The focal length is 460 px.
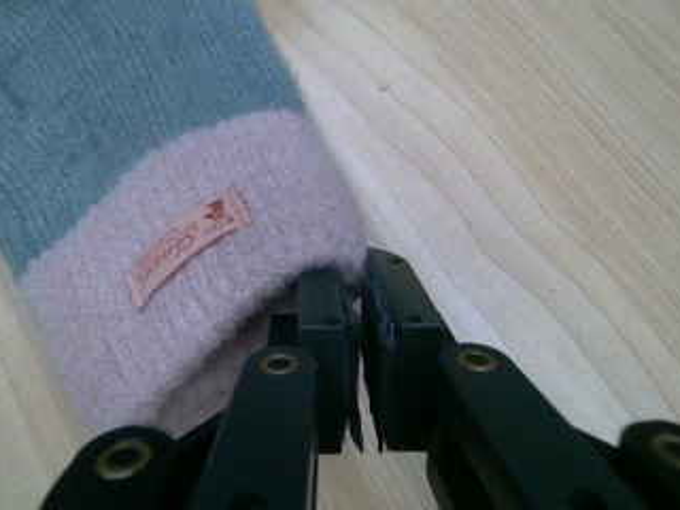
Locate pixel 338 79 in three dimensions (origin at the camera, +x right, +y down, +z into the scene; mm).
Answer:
(-1, -64, 169)

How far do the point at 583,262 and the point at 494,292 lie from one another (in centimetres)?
3.3

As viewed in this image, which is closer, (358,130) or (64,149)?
(64,149)

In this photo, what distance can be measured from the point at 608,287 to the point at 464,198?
0.055 metres

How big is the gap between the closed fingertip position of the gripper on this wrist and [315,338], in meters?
0.040

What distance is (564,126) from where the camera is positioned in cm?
17.4

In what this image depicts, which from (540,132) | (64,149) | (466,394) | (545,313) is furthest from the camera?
(540,132)

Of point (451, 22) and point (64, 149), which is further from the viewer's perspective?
point (451, 22)

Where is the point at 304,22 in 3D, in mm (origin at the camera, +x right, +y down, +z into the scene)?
(-14, -89, 175)

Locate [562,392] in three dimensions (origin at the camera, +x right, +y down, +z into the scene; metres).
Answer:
(0.067, 0.041, 0.144)

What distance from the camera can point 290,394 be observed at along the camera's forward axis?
2.41 inches

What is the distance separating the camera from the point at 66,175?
12.1 cm

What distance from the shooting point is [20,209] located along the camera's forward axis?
0.118 metres

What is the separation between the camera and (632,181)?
0.170m

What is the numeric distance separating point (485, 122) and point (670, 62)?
8.3cm

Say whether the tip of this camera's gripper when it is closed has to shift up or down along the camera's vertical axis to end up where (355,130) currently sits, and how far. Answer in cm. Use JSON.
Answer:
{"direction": "up", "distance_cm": 5.0}

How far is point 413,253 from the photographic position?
15.2cm

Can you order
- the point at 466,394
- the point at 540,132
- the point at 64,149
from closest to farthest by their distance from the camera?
the point at 466,394, the point at 64,149, the point at 540,132

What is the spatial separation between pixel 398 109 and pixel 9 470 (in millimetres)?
164

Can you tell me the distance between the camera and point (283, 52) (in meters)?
0.170

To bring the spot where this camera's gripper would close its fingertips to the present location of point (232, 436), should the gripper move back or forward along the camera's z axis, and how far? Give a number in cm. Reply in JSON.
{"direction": "back", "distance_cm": 5.9}

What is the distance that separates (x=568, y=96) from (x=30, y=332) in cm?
20.1

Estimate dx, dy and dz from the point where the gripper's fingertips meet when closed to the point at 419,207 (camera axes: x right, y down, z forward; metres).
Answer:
(0.025, -0.022, 0.044)

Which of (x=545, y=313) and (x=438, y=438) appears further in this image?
(x=545, y=313)

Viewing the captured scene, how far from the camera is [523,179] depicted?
16.5cm

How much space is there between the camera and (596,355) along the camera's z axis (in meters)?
0.148
